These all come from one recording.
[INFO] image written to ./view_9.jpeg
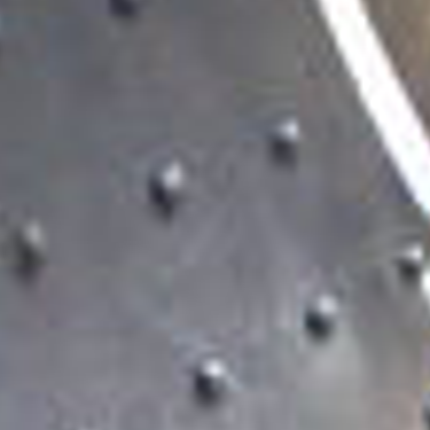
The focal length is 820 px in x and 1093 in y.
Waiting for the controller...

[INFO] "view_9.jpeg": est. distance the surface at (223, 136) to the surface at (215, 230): 0.5in
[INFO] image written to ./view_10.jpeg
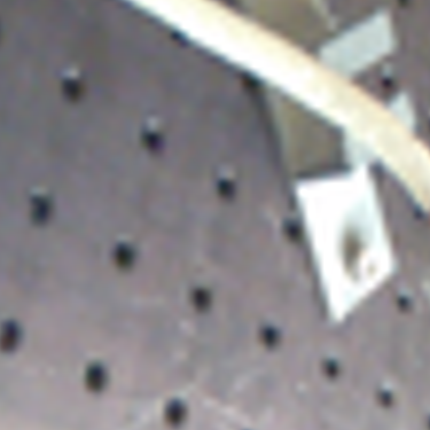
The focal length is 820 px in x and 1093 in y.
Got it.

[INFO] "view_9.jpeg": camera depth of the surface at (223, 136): 5.4in
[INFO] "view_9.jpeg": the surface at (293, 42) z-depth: 5.7in
